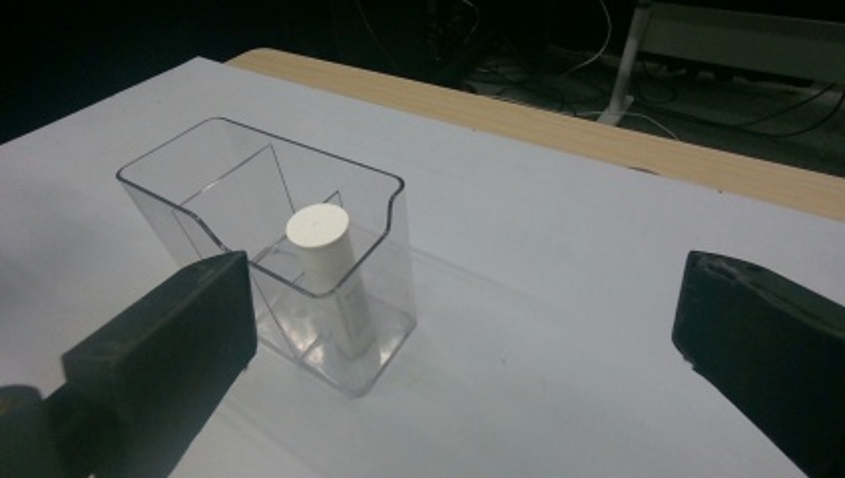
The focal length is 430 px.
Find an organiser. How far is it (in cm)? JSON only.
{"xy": [222, 184], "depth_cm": 20.3}
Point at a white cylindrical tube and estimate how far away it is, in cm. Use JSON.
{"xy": [317, 224], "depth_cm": 18.0}
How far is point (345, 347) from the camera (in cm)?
18.4
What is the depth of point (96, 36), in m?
0.821
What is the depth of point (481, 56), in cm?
179.2
